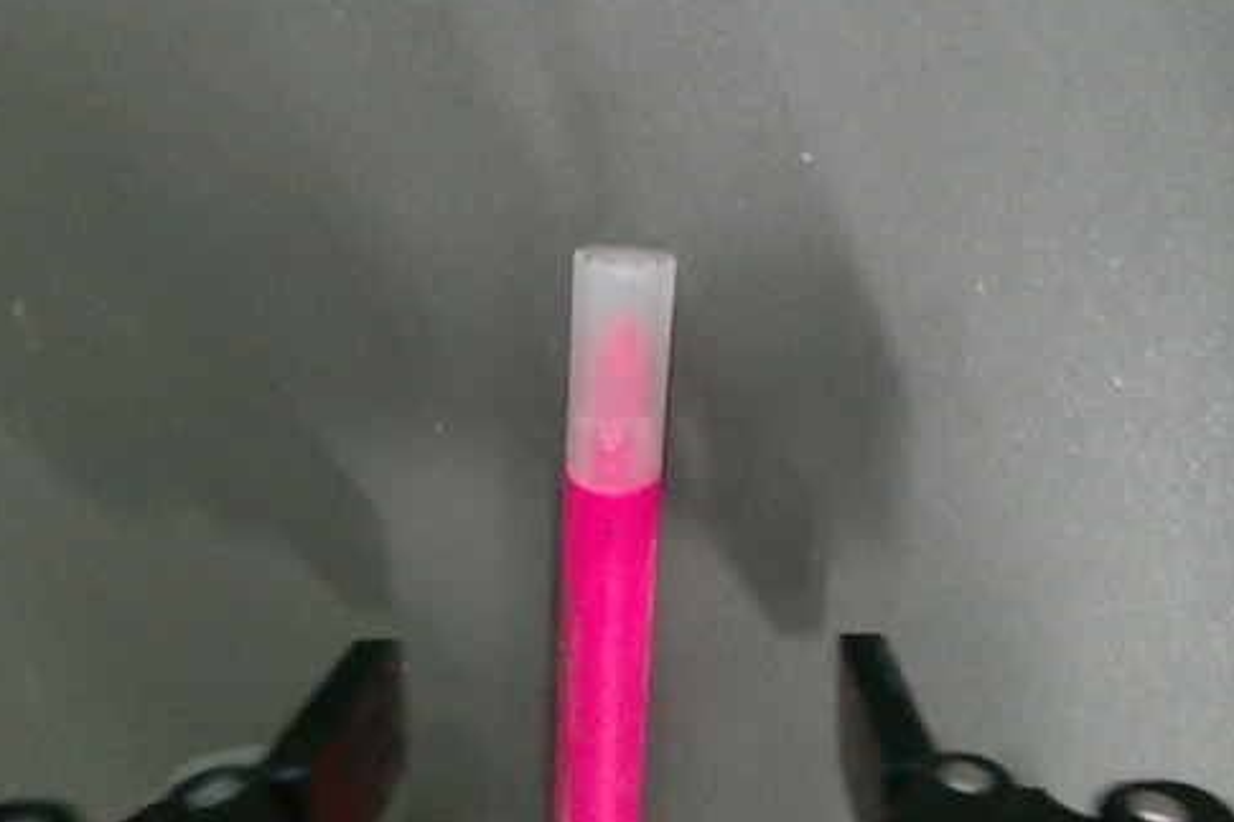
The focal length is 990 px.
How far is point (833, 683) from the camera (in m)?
0.170
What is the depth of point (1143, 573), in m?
0.159
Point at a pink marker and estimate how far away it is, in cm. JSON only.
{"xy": [622, 283], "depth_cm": 14.7}
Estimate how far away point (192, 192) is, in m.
0.154
